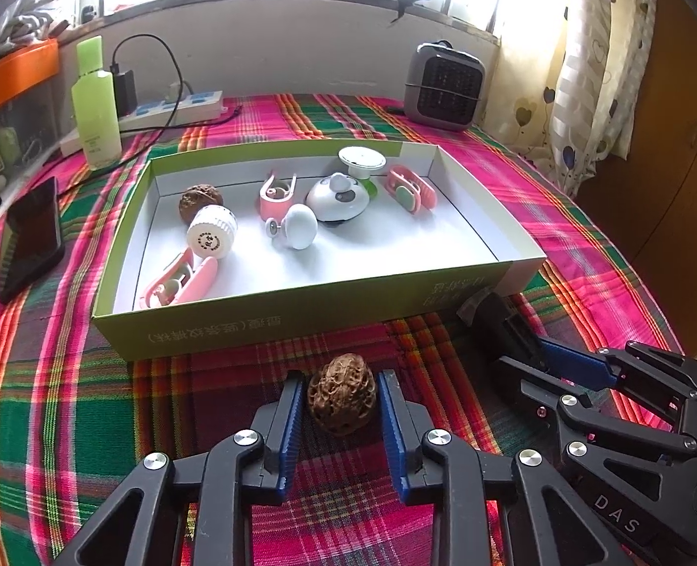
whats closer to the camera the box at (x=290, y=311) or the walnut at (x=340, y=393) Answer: Should be the walnut.
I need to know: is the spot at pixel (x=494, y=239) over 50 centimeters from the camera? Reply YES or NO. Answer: NO.
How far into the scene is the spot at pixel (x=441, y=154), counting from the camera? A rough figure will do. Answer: The spot at pixel (x=441, y=154) sits about 10 inches away.
